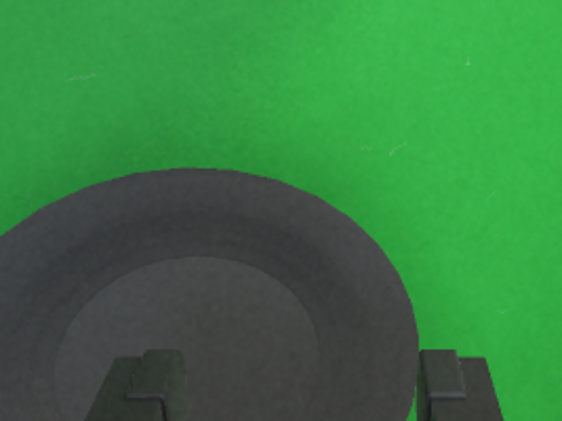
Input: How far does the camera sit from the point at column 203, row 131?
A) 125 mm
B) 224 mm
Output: B
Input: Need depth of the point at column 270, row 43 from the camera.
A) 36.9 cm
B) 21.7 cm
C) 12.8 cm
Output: B
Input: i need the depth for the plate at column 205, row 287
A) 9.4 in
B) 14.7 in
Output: A
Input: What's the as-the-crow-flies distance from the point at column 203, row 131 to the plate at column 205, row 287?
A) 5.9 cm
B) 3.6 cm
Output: A
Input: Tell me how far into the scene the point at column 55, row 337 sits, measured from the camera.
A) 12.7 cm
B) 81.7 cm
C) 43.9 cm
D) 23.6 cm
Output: D
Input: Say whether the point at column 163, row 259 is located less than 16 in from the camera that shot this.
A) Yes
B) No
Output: A
